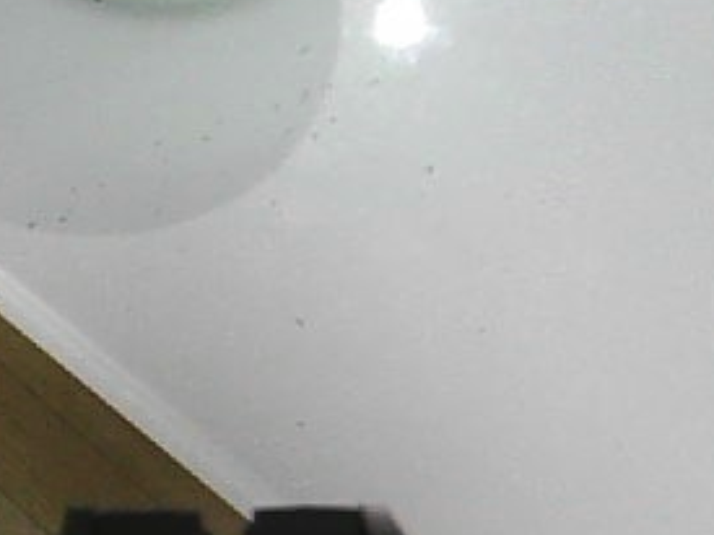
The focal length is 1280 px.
Operator: What's the camera's distance to the spot at pixel (320, 292)?
Robot: The spot at pixel (320, 292) sits 358 millimeters from the camera.
Operator: What's the camera's distance to the spot at pixel (323, 66)?
Robot: The spot at pixel (323, 66) sits 385 millimeters from the camera.
Operator: What's the camera's distance to the spot at pixel (175, 390)?
Robot: The spot at pixel (175, 390) sits 342 millimeters from the camera.
Operator: What's the camera's distance to the spot at pixel (517, 32)?
Robot: The spot at pixel (517, 32) sits 397 millimeters from the camera.
Operator: What's the camera's distance to the spot at pixel (684, 74)?
Robot: The spot at pixel (684, 74) sits 399 millimeters from the camera.
Operator: What's the camera's distance to the spot at pixel (22, 172)?
Robot: The spot at pixel (22, 172) sits 359 millimeters from the camera.
